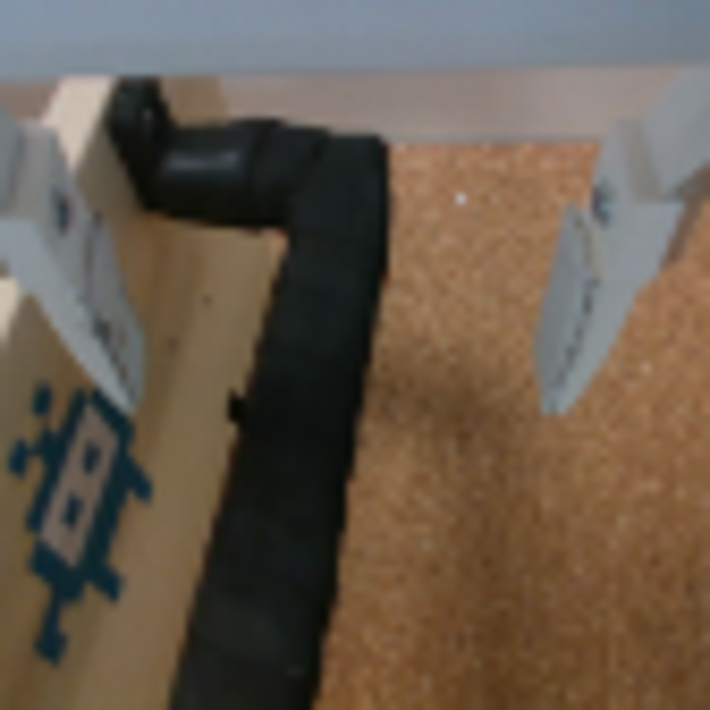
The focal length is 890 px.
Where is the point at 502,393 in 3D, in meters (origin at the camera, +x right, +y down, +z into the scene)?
(0.062, 0.016, 0.394)

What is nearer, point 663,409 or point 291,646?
point 291,646

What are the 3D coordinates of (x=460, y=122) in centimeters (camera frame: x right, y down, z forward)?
(5.3, -12.8, 48.6)

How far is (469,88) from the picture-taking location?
498 millimetres

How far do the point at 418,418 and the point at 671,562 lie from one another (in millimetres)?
118

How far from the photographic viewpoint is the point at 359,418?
0.225 metres

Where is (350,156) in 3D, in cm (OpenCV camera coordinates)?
(-0.4, -5.7, 25.4)

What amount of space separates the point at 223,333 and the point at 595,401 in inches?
6.41

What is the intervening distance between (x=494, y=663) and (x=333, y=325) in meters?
0.172

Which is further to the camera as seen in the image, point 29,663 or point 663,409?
point 663,409

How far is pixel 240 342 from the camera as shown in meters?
0.361

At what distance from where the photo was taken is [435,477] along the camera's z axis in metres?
0.377

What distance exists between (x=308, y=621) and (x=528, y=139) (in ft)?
1.129

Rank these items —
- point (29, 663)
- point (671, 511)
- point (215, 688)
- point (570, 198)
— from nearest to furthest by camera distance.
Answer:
1. point (215, 688)
2. point (29, 663)
3. point (671, 511)
4. point (570, 198)

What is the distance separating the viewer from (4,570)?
0.226 metres

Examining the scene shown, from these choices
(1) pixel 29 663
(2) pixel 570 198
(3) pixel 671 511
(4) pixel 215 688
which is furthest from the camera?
(2) pixel 570 198

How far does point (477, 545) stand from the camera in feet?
1.178

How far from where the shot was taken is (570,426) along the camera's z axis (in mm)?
382

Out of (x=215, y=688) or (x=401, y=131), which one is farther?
(x=401, y=131)

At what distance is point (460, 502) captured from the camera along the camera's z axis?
369 mm

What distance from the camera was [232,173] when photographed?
25.7cm

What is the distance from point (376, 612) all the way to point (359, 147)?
0.612ft

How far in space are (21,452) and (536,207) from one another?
299 mm
